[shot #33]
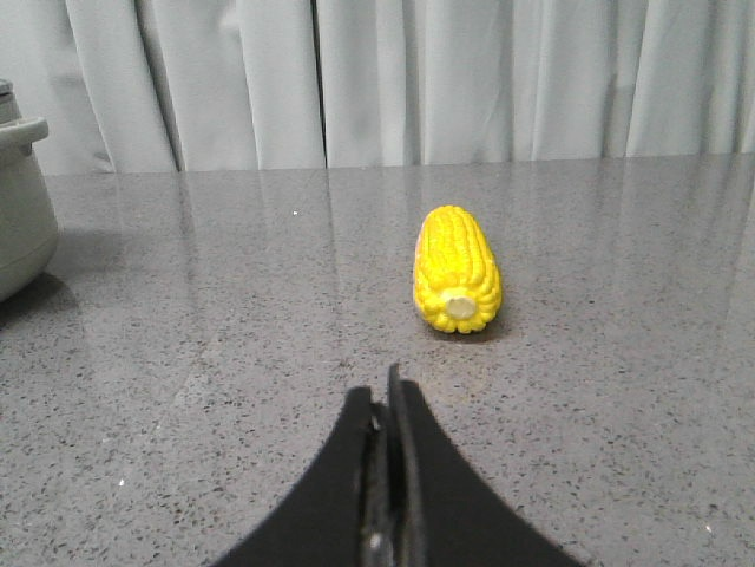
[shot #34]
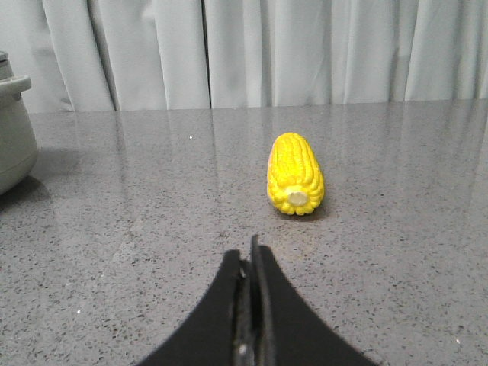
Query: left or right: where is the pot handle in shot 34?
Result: left
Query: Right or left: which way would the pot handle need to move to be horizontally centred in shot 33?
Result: right
